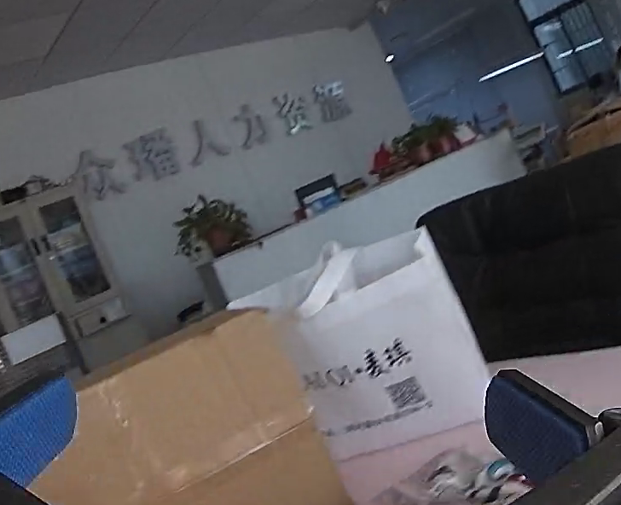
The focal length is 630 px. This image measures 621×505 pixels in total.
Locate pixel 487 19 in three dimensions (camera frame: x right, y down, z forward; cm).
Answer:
(190.0, -244.5, 626.7)

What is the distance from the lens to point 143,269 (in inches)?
174.35

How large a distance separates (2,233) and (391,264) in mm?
3405

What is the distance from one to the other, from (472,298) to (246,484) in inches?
60.22

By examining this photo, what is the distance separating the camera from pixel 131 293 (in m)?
4.341

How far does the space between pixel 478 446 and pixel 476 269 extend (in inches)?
52.79

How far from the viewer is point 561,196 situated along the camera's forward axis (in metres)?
1.727

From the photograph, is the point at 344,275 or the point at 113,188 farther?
the point at 113,188

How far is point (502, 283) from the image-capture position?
196.9cm

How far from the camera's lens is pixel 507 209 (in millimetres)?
1896

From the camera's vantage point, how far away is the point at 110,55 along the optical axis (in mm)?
4284

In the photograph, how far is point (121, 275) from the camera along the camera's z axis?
14.183 feet

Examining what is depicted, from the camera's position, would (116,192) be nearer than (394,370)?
No

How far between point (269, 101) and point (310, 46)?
0.889 metres

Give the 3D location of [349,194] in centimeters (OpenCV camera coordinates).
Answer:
(22.5, -33.6, 367.8)

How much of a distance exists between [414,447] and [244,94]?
4838 mm

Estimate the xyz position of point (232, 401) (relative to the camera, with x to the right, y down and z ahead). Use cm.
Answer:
(-8.4, 16.3, 68.4)

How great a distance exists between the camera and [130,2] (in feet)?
11.680

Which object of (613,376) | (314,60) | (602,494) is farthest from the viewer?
(314,60)

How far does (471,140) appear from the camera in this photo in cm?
450.6

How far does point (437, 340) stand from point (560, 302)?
116.7 cm

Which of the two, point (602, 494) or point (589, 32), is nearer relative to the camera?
point (602, 494)

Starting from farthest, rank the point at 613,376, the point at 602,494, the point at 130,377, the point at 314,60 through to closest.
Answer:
the point at 314,60
the point at 613,376
the point at 130,377
the point at 602,494
